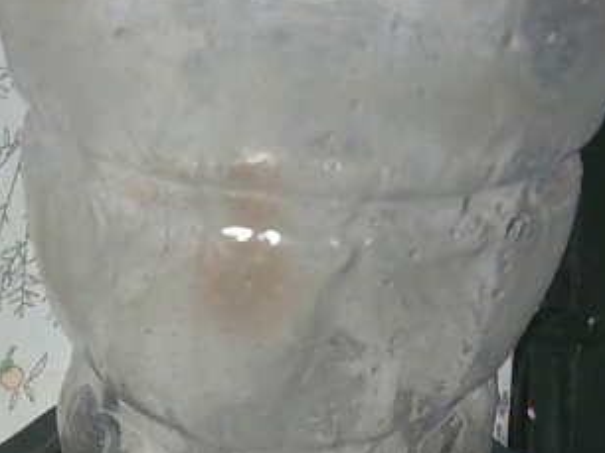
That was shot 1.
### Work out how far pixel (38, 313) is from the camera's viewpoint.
About 271 mm.

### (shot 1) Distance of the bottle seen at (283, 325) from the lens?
That's 62 mm.

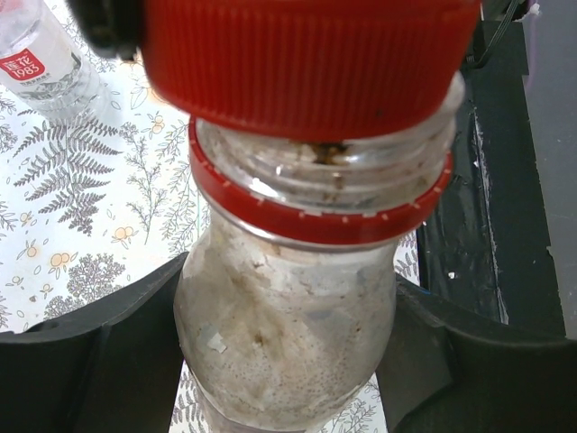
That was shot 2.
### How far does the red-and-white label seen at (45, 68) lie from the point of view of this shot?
Roughly 261 mm.

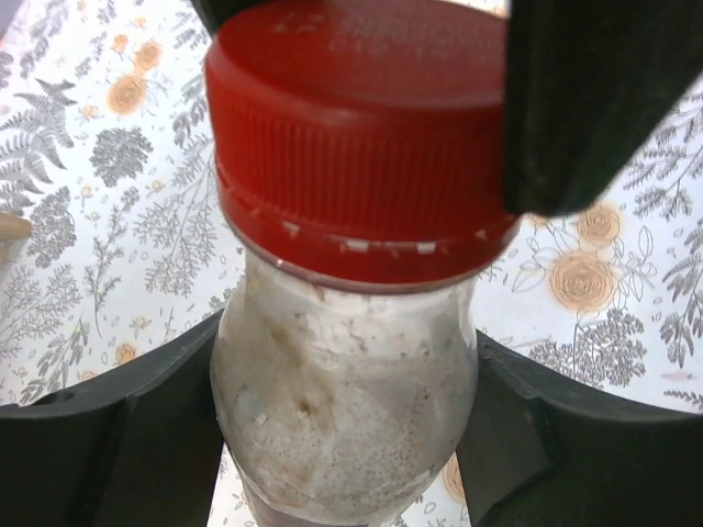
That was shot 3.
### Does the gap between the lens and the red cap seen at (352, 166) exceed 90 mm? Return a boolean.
False

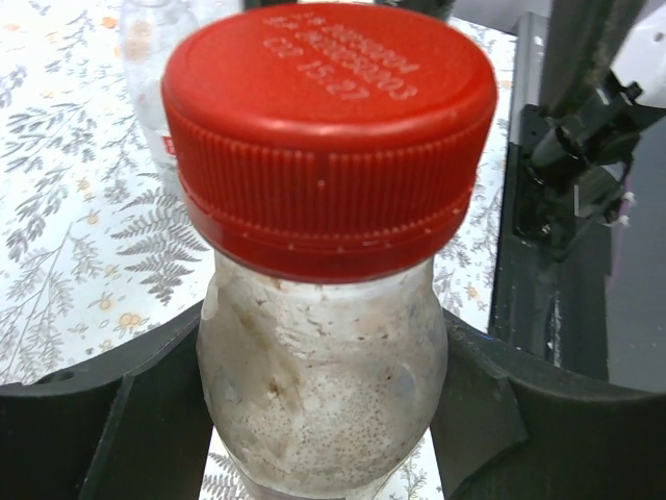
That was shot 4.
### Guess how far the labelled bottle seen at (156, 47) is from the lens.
It's about 248 mm away.

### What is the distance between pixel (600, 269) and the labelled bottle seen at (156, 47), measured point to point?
About 473 mm.

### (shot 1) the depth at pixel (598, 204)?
Approximately 349 mm.

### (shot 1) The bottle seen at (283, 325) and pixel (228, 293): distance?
Just about 5 mm.

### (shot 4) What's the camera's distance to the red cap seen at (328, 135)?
Somewhere near 40 mm.

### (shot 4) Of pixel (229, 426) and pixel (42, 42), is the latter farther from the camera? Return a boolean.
True

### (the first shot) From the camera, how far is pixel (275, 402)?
66 mm.

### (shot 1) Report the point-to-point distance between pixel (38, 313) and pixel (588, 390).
Looks like 211 mm.

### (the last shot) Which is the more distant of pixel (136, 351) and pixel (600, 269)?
Pixel (600, 269) is farther.

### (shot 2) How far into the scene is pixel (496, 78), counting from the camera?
Its depth is about 361 mm.

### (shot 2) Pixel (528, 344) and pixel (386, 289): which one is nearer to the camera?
Going with pixel (528, 344).

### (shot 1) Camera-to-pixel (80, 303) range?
About 69 mm from the camera.

